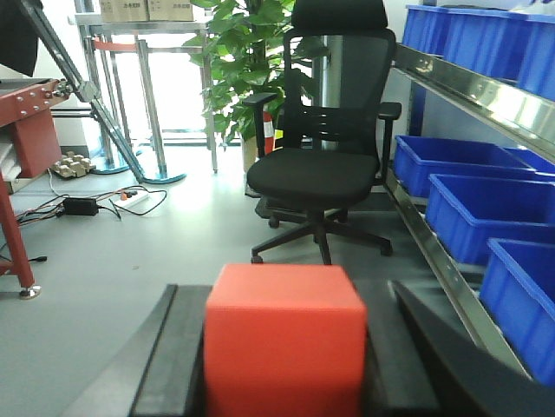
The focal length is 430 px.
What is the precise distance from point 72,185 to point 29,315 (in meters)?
1.253

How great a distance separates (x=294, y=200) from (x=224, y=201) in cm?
96.4

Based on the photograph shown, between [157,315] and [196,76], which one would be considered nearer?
[157,315]

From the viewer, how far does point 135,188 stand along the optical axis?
2575 millimetres

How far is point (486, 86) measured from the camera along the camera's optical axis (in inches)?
40.56

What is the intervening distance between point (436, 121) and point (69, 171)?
7.210 ft

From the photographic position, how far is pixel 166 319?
86 millimetres

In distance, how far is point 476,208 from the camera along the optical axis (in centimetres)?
148.3

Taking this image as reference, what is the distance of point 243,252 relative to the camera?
1945 millimetres

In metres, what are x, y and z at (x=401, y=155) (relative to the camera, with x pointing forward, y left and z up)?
(1.792, -0.523, 0.154)

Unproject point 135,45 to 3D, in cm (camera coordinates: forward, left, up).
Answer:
(241.1, 78.1, 82.0)

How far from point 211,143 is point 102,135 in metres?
0.719

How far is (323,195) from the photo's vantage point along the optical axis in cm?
149.1

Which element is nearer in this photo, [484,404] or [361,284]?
[484,404]

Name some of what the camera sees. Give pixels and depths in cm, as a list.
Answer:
- magnetic block (284, 339): 7.7 cm

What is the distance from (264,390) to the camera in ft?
0.257

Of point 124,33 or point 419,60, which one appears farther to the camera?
point 124,33

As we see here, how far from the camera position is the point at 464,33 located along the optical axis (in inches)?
47.15
